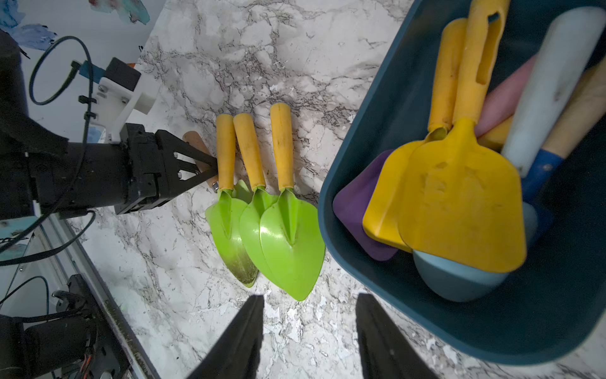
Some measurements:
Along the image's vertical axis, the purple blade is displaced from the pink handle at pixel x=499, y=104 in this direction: down.
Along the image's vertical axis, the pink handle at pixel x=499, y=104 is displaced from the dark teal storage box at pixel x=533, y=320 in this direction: up.
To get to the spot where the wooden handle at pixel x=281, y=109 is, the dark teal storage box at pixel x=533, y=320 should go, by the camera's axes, 16.7 centimeters to the left, 16.1 centimeters up and 11.8 centimeters forward.
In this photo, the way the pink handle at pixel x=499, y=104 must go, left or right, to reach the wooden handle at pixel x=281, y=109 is left.
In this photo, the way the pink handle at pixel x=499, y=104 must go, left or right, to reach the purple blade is left.
